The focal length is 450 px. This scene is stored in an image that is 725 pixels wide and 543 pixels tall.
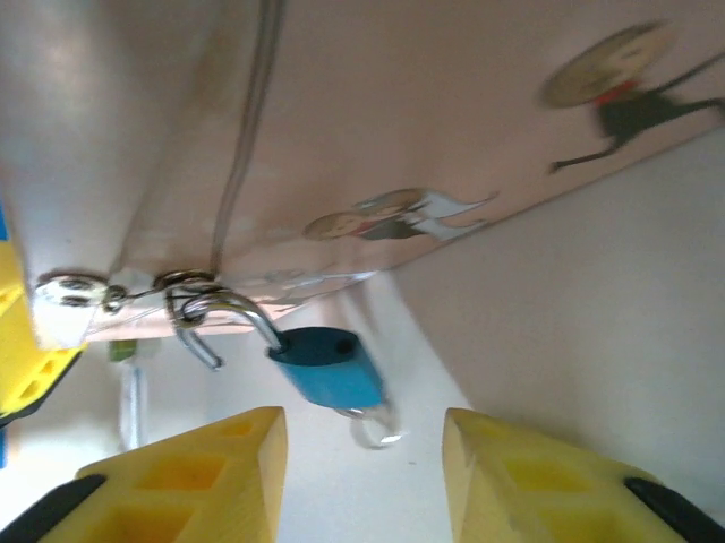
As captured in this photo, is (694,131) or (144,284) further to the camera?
(144,284)

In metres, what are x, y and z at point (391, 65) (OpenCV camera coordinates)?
(0.003, -0.020, 0.043)

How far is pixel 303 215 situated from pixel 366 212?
11 mm

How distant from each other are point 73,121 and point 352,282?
100 millimetres

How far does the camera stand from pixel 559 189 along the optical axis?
0.269 ft

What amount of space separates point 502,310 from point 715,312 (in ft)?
0.12

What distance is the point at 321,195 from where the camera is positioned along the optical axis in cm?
7.0

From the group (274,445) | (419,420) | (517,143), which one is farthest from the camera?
(419,420)

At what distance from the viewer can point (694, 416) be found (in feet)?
0.22

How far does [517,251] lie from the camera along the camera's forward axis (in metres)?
0.09

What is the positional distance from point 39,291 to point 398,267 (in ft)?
0.28

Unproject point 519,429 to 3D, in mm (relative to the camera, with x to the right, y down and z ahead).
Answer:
(29, 29, 80)

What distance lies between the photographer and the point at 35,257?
0.251ft

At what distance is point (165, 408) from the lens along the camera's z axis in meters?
0.38

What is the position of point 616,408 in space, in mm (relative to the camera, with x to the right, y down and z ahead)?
(44, 24, 76)

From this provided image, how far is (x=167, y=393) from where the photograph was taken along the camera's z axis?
374 mm

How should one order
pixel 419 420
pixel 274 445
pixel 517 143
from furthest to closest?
pixel 419 420, pixel 274 445, pixel 517 143

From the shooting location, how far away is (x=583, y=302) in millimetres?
81

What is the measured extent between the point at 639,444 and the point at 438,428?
0.156 ft

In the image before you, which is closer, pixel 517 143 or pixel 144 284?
pixel 517 143

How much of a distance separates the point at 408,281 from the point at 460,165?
0.191 ft

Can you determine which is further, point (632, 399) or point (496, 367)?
point (496, 367)

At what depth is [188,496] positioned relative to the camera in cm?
6.1
